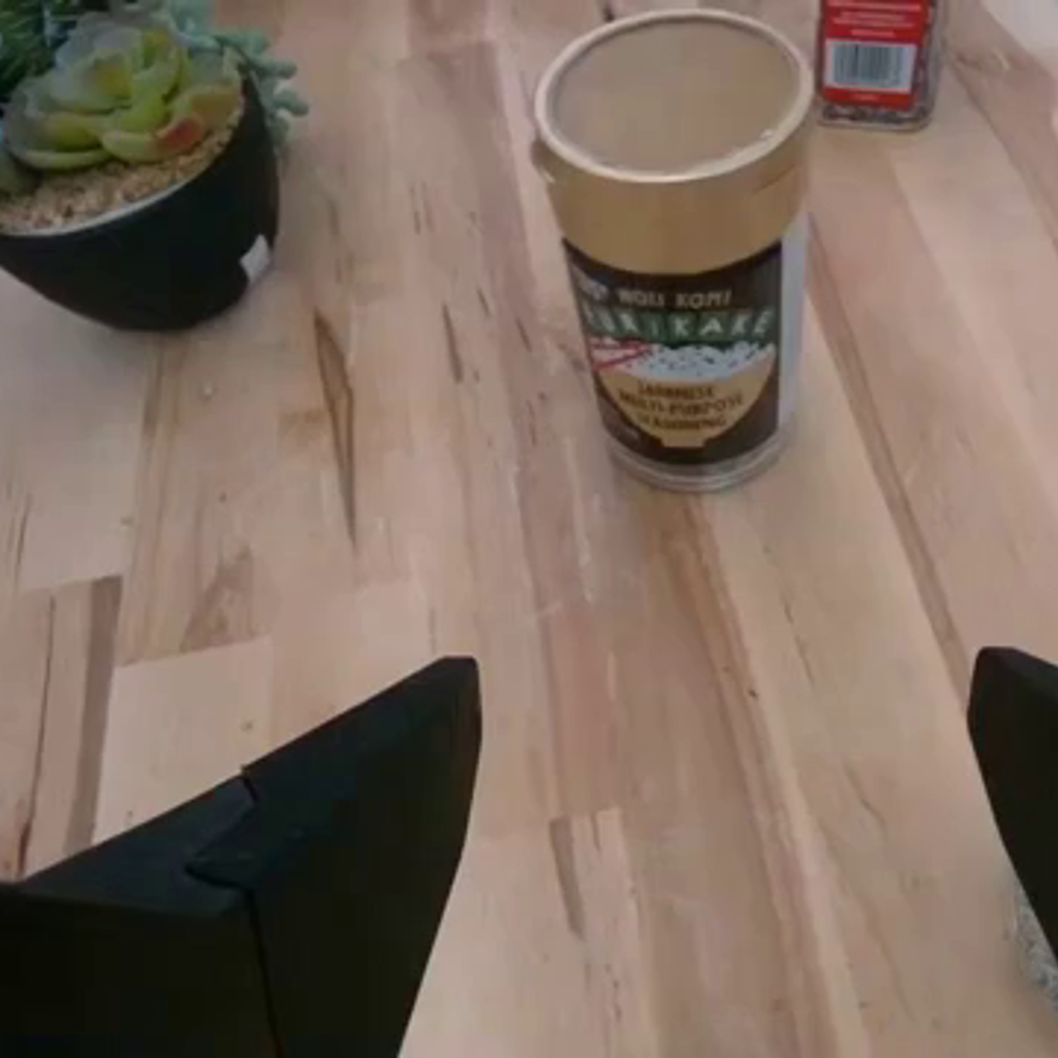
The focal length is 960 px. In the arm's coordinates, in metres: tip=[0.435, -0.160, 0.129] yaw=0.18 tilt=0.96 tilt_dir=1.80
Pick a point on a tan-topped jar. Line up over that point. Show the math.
Tan-topped jar: at (674, 92)
Spot straight below the gripper: (735, 945)
Offset right in the image ≈ -0.004 m
Offset up in the image ≈ 0.155 m
Image right, in the arm's axes = (cos(yaw), sin(yaw)) = (cos(0.18), sin(0.18)) = (0.984, 0.179)
Image up, in the arm's axes = (-sin(yaw), cos(yaw)) = (-0.179, 0.984)
Move = offset right · image right + offset up · image up = -0.004 · (0.984, 0.179) + 0.155 · (-0.179, 0.984) = (-0.032, 0.152) m
Target = tip + move = (0.435, -0.160) + (-0.032, 0.152) = (0.403, -0.008) m
Distance to move = √((-0.032)² + 0.152²) = 0.155 m
Lined up to begin with (within 0.02 m)? 0.155 ≥ 0.02, so no
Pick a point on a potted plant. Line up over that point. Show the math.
Potted plant: at (86, 145)
Spot straight below the gripper: (735, 945)
Offset right in the image ≈ -0.174 m
Offset up in the image ≈ 0.202 m
Image right, in the arm's axes = (cos(yaw), sin(yaw)) = (cos(0.18), sin(0.18)) = (0.984, 0.179)
Image up, in the arm's axes = (-sin(yaw), cos(yaw)) = (-0.179, 0.984)
Move = offset right · image right + offset up · image up = -0.174 · (0.984, 0.179) + 0.202 · (-0.179, 0.984) = (-0.207, 0.168) m
Target = tip + move = (0.435, -0.160) + (-0.207, 0.168) = (0.228, 0.008) m
Distance to move = √((-0.207)² + 0.168²) = 0.267 m
Lined up to begin with (within 0.02 m)? 0.267 ≥ 0.02, so no
